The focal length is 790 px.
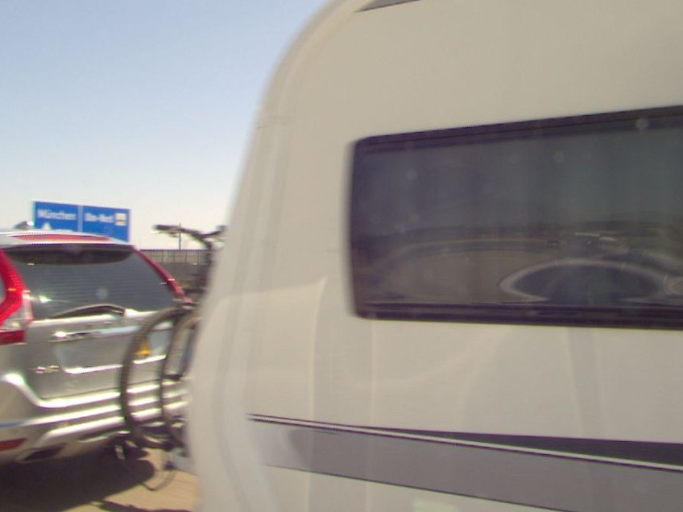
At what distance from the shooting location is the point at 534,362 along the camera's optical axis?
240cm

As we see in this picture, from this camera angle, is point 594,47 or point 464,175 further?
point 464,175

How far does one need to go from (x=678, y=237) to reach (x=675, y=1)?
646 millimetres

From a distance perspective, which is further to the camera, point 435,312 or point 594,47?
point 435,312

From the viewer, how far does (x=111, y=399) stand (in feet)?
12.2

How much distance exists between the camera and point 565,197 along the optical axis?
2.36 metres

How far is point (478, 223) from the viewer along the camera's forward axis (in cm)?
250

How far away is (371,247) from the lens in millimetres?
3570

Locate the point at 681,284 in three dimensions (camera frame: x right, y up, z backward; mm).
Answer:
(981, -79, -2275)

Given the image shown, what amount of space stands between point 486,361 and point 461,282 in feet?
0.82

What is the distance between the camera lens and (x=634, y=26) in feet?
7.42

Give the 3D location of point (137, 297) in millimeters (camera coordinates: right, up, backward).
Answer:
(-1007, -197, -3916)

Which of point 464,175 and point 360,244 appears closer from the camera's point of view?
point 464,175

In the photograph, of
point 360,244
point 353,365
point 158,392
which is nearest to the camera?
point 353,365

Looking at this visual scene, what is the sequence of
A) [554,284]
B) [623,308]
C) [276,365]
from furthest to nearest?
[276,365]
[554,284]
[623,308]

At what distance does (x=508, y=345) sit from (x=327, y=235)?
124 centimetres

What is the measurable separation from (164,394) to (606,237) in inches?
92.3

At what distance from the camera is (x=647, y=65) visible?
2.24 meters

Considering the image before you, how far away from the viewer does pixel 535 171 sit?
2414mm

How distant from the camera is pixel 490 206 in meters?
2.47

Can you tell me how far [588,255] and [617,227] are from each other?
5.5 inches

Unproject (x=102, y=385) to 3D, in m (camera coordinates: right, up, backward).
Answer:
(-1.14, -0.59, -3.79)

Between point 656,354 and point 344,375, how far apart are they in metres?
1.33
